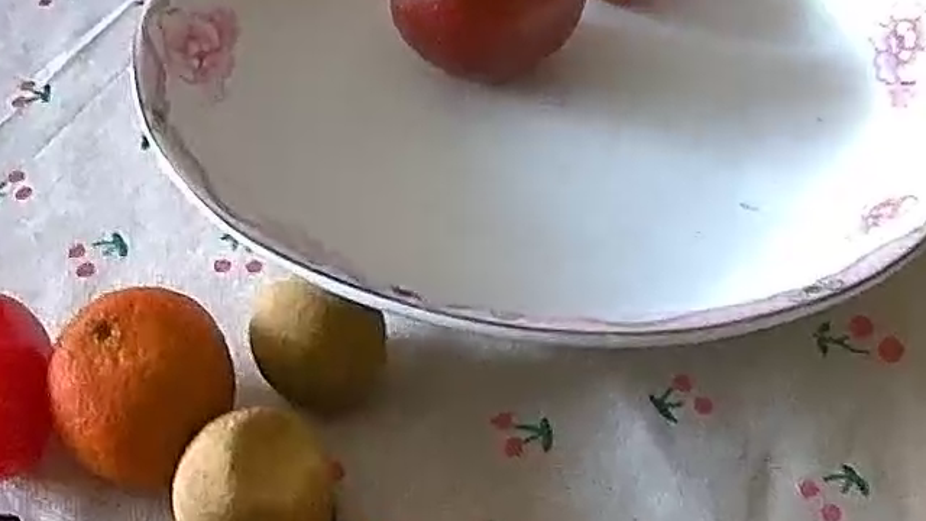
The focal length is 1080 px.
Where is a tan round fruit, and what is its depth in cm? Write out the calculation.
Position in the image: (256, 475)
Edge pixels: (172, 491), (333, 491)
Apparent size = 333 - 172 = 161 px
True size ~ 2.6 cm
Distance = focal length * true size / apparent size = 1080 * 2.6 / 161 = 17.4 cm
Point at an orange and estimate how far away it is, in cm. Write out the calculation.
Position in the image: (143, 369)
Edge pixels: (77, 459), (198, 302)
Apparent size = sqrt((198 - 77)**2 + (459 - 302)**2) = 198 px
True size ~ 3.4 cm
Distance = focal length * true size / apparent size = 1080 * 3.4 / 198 = 18.5 cm
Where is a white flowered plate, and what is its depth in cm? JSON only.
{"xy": [738, 148], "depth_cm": 22.7}
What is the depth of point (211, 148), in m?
0.208
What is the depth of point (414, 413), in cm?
20.0
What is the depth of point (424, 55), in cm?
22.9
